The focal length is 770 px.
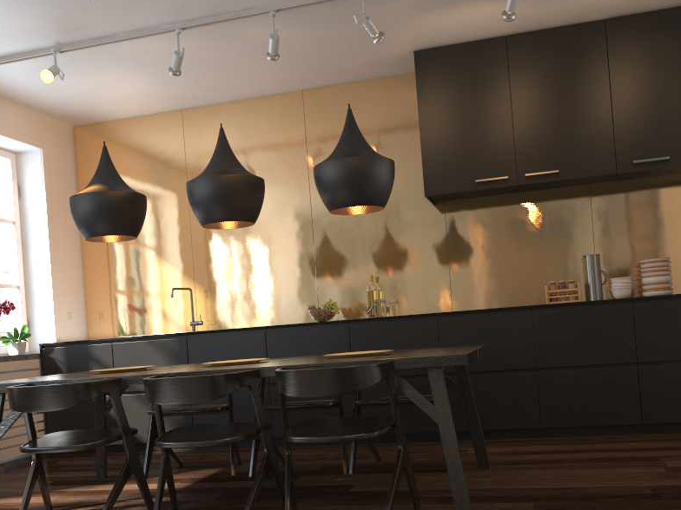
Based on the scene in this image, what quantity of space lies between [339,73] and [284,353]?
220cm

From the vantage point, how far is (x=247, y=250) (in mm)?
6391

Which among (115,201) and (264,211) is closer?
(115,201)

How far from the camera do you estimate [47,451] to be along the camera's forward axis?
3.34m

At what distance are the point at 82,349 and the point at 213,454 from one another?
1408 mm

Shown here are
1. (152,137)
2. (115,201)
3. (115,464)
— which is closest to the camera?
(115,201)

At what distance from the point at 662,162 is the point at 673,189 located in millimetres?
507

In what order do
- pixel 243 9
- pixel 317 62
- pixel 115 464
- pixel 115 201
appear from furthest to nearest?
1. pixel 317 62
2. pixel 115 464
3. pixel 243 9
4. pixel 115 201

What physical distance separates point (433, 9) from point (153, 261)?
3.16 metres

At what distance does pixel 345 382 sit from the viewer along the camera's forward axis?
2989mm

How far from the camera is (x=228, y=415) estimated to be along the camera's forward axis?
5.58 meters

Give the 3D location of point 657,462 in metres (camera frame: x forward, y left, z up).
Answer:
(3.95, -1.66, -1.09)

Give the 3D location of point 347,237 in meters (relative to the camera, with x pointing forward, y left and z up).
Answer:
(6.18, -0.06, 0.14)

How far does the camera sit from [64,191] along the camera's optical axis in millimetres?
6665

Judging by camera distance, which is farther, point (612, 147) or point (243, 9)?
point (612, 147)

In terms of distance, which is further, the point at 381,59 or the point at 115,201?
the point at 381,59

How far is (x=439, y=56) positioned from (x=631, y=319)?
227cm

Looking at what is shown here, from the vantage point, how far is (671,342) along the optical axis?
485 cm

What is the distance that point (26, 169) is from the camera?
644 cm

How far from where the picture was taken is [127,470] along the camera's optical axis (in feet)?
11.5

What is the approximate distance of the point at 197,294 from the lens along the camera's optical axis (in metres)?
6.48

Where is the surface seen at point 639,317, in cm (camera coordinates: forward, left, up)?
(491, -192, -40)

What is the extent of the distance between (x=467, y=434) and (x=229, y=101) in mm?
3359
